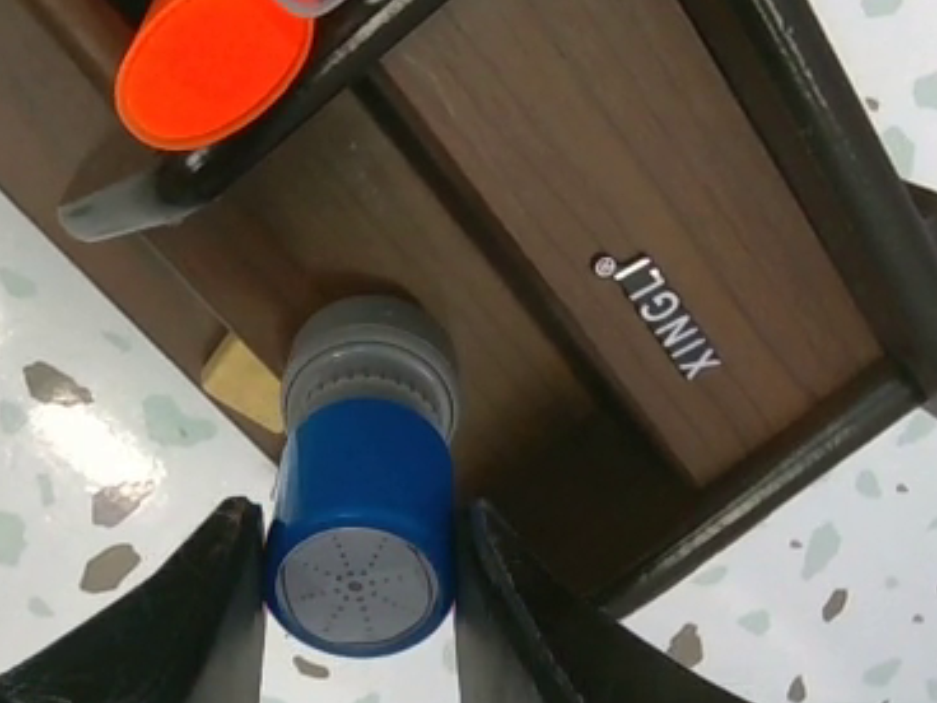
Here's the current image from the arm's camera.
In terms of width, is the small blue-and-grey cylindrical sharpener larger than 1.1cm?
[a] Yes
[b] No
[a] Yes
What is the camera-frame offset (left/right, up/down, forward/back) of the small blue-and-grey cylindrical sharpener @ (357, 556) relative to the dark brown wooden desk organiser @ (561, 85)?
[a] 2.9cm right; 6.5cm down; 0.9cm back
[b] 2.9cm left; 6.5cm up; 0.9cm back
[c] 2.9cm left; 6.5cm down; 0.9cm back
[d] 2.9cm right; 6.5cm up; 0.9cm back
[c] 2.9cm left; 6.5cm down; 0.9cm back
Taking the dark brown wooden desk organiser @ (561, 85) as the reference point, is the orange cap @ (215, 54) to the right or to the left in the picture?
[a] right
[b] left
[b] left
